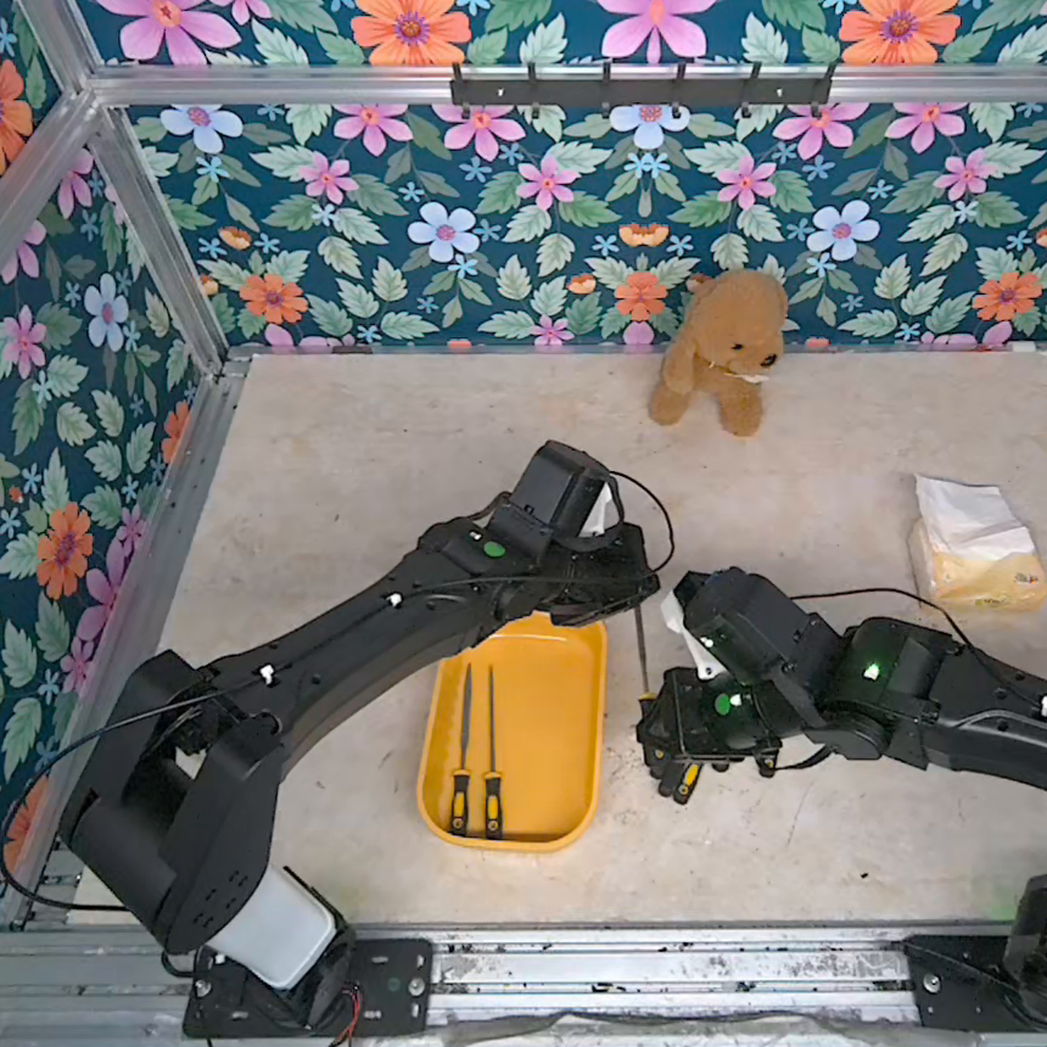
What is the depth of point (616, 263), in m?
1.17
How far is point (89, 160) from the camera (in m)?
0.99
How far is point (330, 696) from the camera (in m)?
0.50
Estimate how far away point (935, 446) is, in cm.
113.5
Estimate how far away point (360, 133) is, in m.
1.01
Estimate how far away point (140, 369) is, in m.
1.10
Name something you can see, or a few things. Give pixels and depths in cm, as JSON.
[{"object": "brown teddy bear", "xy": [727, 345], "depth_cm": 101.8}]
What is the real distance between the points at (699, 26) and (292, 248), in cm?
57.2
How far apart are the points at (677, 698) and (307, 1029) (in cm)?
37.5
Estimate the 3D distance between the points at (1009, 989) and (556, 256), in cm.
89.5
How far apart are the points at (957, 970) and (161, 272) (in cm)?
113.9
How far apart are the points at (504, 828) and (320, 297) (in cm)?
71.9
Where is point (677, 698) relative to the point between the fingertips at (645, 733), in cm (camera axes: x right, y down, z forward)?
1.9, -5.7, -9.0
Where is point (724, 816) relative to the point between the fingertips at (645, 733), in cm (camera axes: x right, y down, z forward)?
8.0, 10.8, 8.8
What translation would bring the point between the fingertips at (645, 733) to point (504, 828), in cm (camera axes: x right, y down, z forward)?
-12.8, 11.2, 7.0
